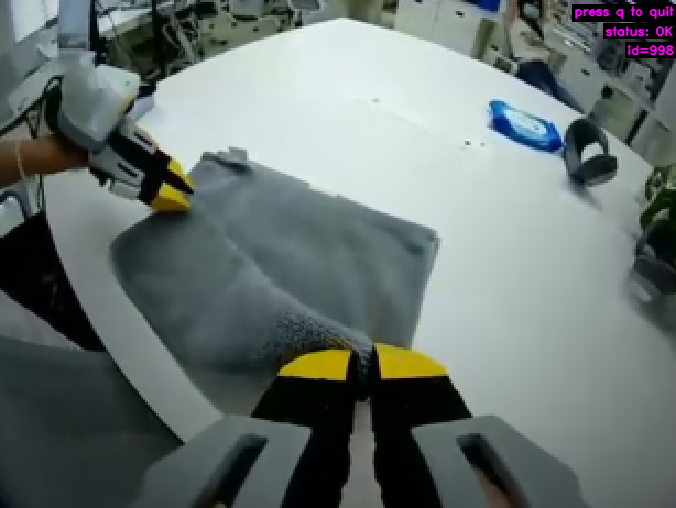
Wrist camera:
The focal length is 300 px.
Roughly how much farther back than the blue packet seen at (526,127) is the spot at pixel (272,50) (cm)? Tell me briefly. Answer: Around 16.1 cm, I think.
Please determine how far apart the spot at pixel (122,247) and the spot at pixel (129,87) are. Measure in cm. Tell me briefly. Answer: About 19.7 cm apart.
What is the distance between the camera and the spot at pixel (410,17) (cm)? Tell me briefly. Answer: It's roughly 202.3 cm from the lens.
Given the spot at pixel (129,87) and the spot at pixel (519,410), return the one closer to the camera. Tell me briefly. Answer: The spot at pixel (129,87) is nearer the lens.
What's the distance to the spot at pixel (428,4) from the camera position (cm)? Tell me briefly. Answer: It's about 184.9 cm away.
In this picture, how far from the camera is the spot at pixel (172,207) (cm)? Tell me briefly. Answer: Around 29.9 cm.
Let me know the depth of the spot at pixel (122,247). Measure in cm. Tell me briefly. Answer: Approximately 30.8 cm.
